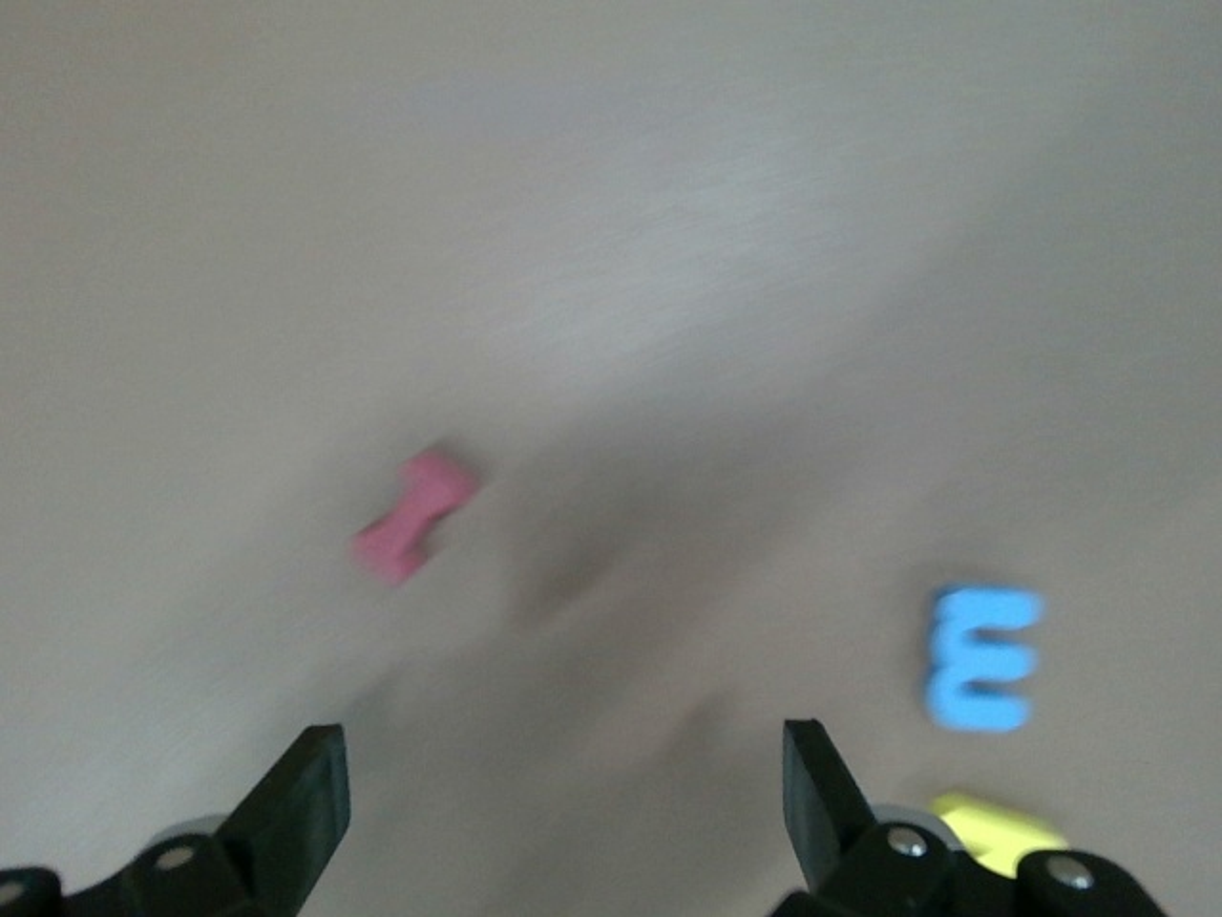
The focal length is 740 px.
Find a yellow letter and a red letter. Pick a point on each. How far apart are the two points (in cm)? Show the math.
Yellow letter: at (997, 830), depth ~ 19.8 cm
Red letter: at (413, 514), depth ~ 19.5 cm
Offset in the image plane ~ 17.9 cm
Depth offset = 19.8 - 19.5 = 0.3 cm
Distance = sqrt(offset in the image plane**2 + depth offset**2) = sqrt(17.9**2 + 0.3**2) = 17.9 cm
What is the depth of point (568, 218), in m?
0.192
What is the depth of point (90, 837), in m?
0.206
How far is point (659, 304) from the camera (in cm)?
19.4
